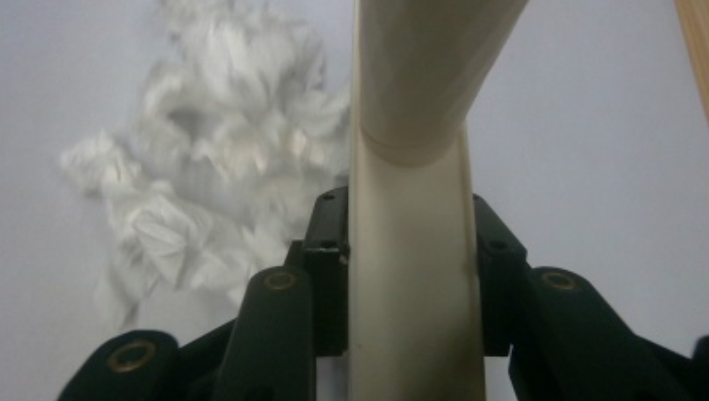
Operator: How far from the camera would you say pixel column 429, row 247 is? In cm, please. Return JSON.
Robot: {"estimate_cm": 8.3}
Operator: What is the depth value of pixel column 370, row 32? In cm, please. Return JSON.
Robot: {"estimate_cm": 6.3}
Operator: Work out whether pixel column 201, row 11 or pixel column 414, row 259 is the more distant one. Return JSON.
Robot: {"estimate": "pixel column 201, row 11"}
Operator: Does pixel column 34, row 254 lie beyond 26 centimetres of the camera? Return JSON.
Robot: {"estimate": false}
